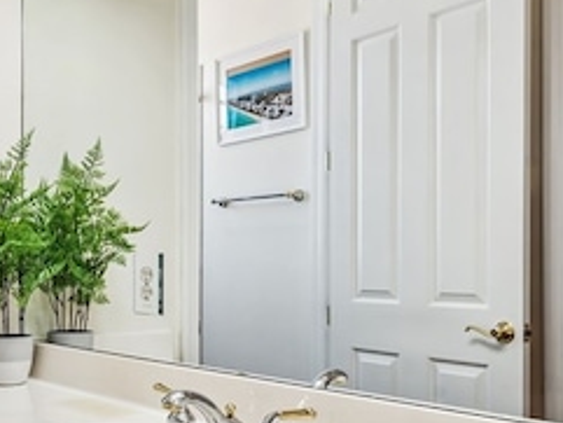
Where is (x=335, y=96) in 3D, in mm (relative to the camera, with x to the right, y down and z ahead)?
(76, -183, 1219)

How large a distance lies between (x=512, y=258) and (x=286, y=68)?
0.51 metres

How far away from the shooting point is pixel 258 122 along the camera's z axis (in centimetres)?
136

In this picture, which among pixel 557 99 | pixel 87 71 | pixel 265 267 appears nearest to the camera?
pixel 557 99

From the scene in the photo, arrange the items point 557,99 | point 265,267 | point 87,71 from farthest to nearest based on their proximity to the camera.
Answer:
point 87,71 > point 265,267 > point 557,99

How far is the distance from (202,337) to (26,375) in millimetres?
494

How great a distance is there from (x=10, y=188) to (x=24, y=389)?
1.59ft

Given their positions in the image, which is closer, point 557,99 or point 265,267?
point 557,99

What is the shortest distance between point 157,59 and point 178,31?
8 cm

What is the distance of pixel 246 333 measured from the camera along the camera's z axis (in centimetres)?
133

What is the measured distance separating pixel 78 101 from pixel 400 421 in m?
1.11

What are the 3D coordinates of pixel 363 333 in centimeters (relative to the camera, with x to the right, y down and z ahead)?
(12, 20, 116)

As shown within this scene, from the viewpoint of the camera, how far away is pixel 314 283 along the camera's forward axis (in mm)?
1232

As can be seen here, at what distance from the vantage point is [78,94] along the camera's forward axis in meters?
1.71

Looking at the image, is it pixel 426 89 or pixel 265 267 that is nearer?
pixel 426 89

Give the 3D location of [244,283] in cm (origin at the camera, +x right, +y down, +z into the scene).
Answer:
(-8, 14, 135)

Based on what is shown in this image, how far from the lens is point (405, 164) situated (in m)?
1.14

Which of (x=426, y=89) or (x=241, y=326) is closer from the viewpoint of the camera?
(x=426, y=89)

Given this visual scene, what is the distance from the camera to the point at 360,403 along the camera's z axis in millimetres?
1077

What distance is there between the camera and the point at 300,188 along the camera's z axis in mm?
1272

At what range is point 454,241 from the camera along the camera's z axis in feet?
3.54

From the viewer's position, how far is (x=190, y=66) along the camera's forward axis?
1.51m

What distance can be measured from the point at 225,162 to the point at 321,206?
283mm
